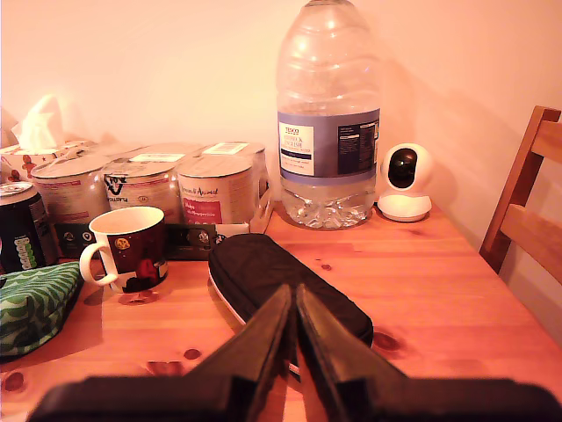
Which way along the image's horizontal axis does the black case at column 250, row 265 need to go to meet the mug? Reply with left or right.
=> left
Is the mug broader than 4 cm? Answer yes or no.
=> yes
